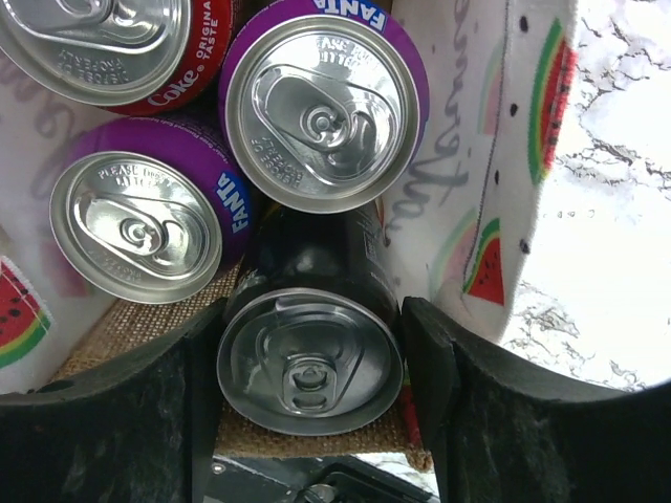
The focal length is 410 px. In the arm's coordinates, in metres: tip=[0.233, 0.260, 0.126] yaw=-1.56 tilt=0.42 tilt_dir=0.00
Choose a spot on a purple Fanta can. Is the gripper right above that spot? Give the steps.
Purple Fanta can: pixel (325, 84)
Where the gripper would land: (318, 304)
Offset right in the picture: about 0.004 m
Offset up in the picture: about 0.074 m
Picture right, in the arm's axes = (cos(yaw), sin(yaw)) = (cos(-1.56), sin(-1.56)) = (0.011, -1.000)
Picture up, in the arm's axes = (-sin(yaw), cos(yaw)) = (1.000, 0.011)
Move = offset right * picture right + offset up * picture up = 0.004 * (0.011, -1.000) + 0.074 * (1.000, 0.011) = (0.074, -0.003) m
Goal = tip + move = (0.233, 0.260) + (0.074, -0.003) = (0.307, 0.257) m
Distance to move = sqrt(0.074^2 + (-0.003)^2) = 0.074 m
Lined up (within 0.02 m)? 0.074 >= 0.02, so no
